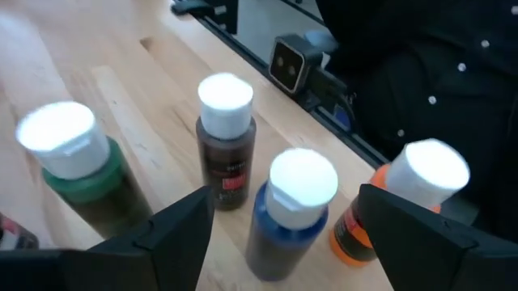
Query: If this photo were printed on thin paper and viewed from the back against a light, which side would the white cap seen at (60, 133) be on, right or left?
Result: right
Query: Interpolating halfway from the white cap seen at (60, 133) toward the dark bottle seen at (225, 122), is the new point to the right or left of where you started?
Result: right
